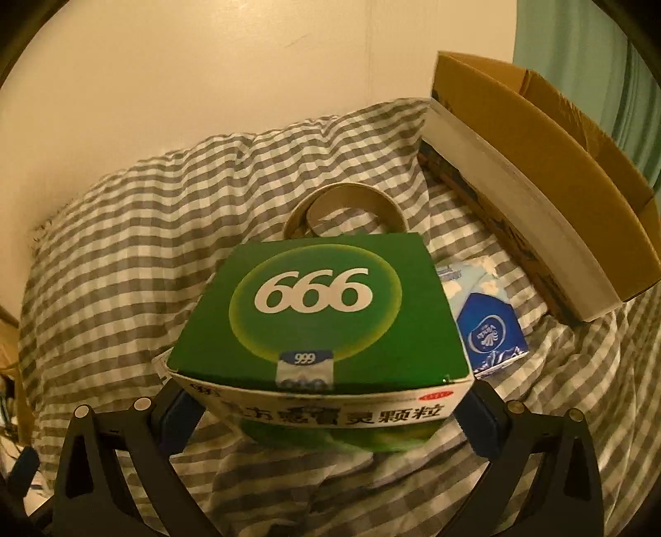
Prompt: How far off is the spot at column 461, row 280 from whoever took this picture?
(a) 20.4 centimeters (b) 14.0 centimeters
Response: b

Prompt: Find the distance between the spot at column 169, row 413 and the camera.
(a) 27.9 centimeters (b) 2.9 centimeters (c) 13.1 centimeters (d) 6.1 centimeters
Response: d

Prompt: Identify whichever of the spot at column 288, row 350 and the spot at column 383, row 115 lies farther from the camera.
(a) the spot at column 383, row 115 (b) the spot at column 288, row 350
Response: a

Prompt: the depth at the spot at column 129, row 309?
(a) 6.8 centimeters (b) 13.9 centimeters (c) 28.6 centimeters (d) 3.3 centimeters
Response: b

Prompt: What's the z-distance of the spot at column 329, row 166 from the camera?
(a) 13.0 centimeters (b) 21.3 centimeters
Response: b

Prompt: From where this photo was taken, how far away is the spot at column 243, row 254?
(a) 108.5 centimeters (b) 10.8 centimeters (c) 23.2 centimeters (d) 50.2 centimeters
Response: b

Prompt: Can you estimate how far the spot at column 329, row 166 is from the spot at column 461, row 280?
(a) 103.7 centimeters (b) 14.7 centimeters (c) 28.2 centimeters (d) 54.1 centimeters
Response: b

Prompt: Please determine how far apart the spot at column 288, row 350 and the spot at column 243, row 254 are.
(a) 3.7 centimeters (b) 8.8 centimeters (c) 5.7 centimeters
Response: c

